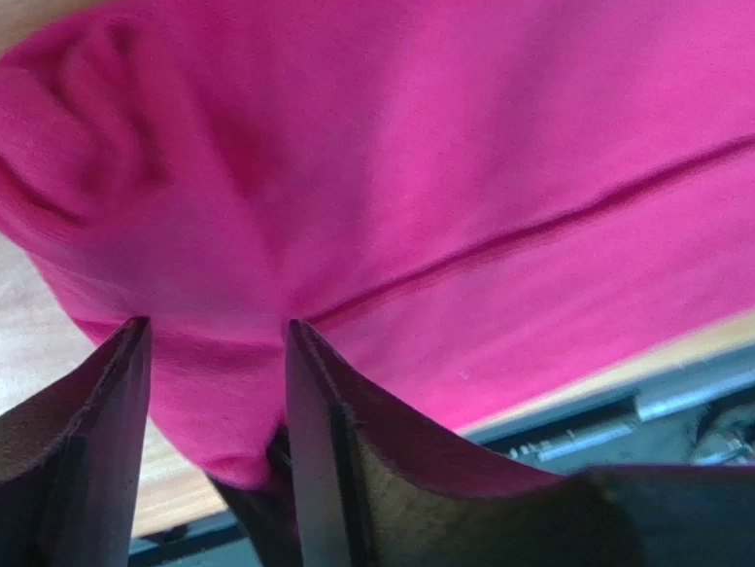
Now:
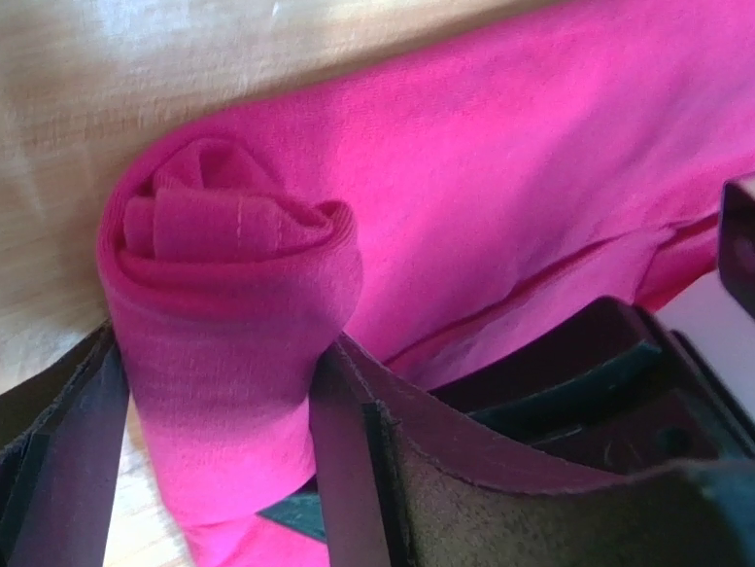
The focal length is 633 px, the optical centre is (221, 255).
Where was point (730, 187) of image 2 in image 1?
moved
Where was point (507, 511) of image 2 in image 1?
on the gripper
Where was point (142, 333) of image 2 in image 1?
moved
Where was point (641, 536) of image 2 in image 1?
on the gripper
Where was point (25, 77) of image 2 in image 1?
out of view
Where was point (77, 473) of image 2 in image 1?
on the gripper
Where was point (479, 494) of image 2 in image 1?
on the gripper
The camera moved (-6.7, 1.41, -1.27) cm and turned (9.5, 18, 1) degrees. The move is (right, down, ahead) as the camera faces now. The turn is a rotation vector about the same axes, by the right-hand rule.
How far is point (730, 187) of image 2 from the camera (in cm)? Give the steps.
Same point in image 1: it moved, so can't triangulate
Depth: about 16.3 cm
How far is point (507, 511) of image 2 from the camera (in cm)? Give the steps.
Same point in image 1: it moves with the camera, so can't triangulate
Depth: about 4.6 cm
